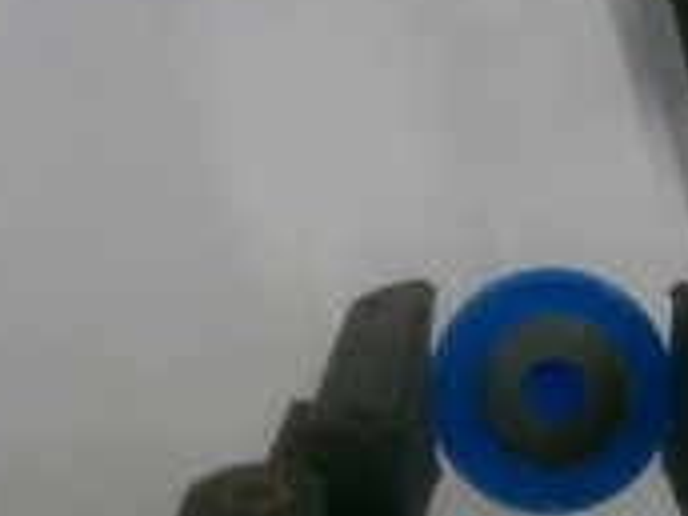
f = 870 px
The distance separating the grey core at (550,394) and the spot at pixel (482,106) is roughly 8.6cm.
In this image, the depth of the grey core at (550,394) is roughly 8.3cm.
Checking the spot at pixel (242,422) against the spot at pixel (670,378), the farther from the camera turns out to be the spot at pixel (242,422).
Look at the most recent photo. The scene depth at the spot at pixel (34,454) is 15.1cm.
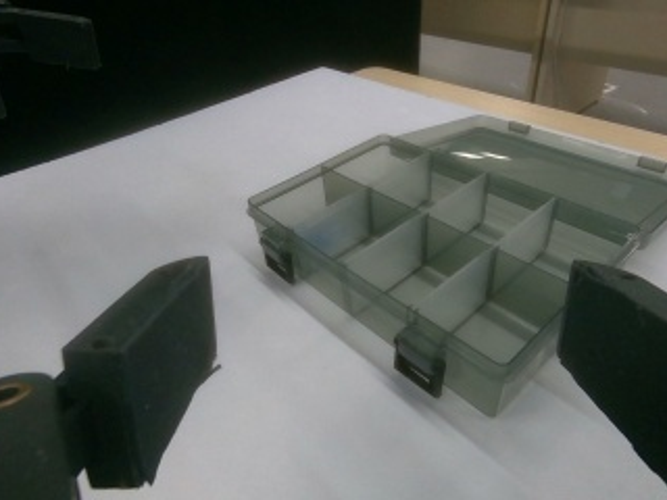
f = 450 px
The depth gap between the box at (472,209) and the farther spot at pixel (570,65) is 135.2cm.
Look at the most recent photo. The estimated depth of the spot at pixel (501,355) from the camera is 23.2cm.
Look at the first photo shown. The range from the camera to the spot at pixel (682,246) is 15.0cm.
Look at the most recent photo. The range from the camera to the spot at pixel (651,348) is 6.3cm.
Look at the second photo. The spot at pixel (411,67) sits 125.2cm from the camera.
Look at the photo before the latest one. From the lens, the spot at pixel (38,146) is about 16.3cm away.
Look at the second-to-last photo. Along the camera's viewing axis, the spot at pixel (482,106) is 15.8cm out.
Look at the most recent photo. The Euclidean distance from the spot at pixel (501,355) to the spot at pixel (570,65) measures 179.0cm.
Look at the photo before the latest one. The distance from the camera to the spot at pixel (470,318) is 8.5cm.
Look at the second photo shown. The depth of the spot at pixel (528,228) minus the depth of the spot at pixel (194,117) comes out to -29.4cm.
